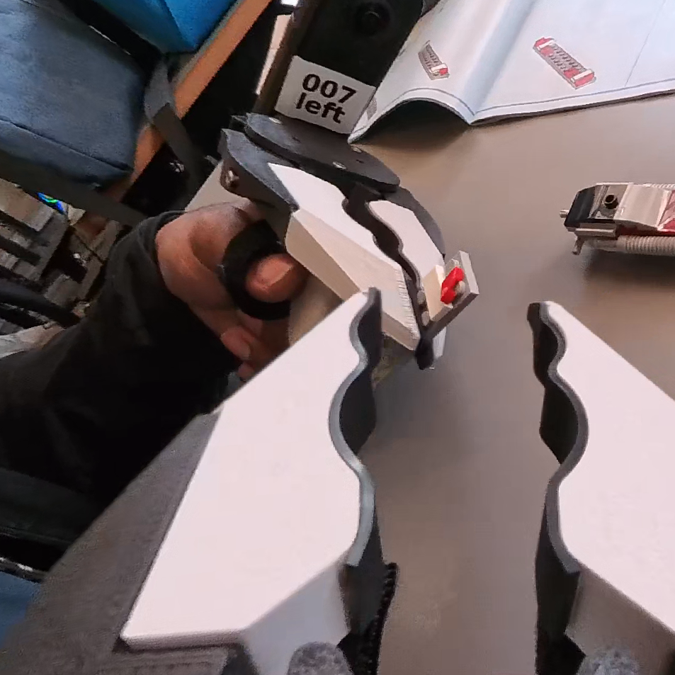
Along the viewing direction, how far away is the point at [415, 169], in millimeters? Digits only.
364
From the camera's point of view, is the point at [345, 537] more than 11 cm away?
no
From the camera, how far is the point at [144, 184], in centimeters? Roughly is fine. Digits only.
113
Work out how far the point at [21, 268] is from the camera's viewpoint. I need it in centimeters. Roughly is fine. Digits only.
446
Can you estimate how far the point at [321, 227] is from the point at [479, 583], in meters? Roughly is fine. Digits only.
0.13
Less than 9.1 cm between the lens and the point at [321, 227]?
no
